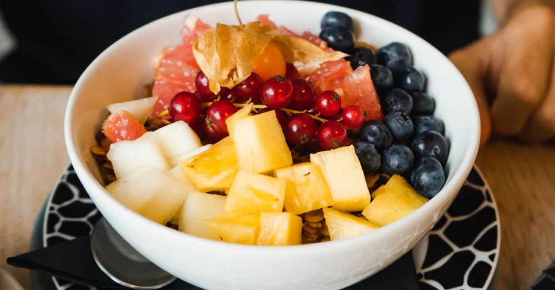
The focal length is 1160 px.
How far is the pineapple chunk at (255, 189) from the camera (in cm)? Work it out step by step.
Edge pixels: (227, 193), (285, 193)
Physical size ≈ 2.2 cm
Size in pixels = 285 - 227 = 58 px
Depth = focal length × physical size / size in pixels = 1160 × 2.2 / 58 = 44.0 cm
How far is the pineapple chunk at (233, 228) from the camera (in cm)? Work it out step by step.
Edge pixels: (207, 225), (259, 227)
Physical size ≈ 1.9 cm
Size in pixels = √((259 - 207)² + (227 - 225)²) = 52 px
Depth = focal length × physical size / size in pixels = 1160 × 1.9 / 52 = 42.4 cm
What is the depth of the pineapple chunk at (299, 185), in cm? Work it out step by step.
Edge pixels: (297, 164), (311, 211)
Physical size ≈ 1.9 cm
Size in pixels = √((311 - 297)² + (211 - 164)²) = 49 px
Depth = focal length × physical size / size in pixels = 1160 × 1.9 / 49 = 45.0 cm
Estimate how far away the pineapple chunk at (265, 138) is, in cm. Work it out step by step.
Edge pixels: (251, 115), (265, 173)
Physical size ≈ 2.3 cm
Size in pixels = √((265 - 251)² + (173 - 115)²) = 60 px
Depth = focal length × physical size / size in pixels = 1160 × 2.3 / 60 = 44.5 cm
